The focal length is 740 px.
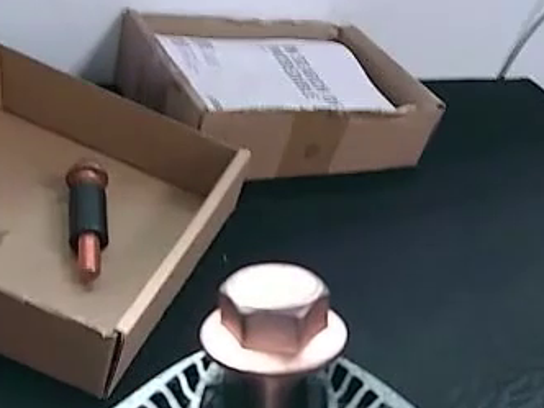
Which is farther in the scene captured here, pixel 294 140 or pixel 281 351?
pixel 294 140

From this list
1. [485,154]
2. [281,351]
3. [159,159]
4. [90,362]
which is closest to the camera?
[281,351]

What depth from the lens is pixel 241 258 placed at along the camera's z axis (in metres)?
0.42

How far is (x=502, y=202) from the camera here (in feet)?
1.92

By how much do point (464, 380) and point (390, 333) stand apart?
0.155 feet

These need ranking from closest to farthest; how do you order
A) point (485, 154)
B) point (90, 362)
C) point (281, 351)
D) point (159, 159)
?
point (281, 351) → point (90, 362) → point (159, 159) → point (485, 154)

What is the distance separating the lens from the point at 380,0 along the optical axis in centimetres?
62.1

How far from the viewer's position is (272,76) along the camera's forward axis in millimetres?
532

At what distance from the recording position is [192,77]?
0.49 metres

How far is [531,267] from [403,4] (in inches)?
10.11

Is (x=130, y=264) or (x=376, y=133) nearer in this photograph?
(x=130, y=264)

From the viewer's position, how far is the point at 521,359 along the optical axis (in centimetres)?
42.6

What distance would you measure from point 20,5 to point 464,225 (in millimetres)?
326

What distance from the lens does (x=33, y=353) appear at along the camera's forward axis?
30.7 centimetres

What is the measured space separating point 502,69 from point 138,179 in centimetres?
47.1

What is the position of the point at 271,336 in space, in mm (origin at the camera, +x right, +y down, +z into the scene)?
(0, 21, 117)

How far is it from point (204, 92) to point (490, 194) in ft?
0.82

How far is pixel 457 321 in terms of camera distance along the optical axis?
0.44 m

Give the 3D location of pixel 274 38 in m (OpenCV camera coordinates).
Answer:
(0.002, -0.127, 0.583)

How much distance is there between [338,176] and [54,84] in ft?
0.65

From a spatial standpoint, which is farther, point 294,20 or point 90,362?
point 294,20

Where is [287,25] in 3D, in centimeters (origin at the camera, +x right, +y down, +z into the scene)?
(1.2, -13.7, 58.1)

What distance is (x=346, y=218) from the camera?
1.598ft
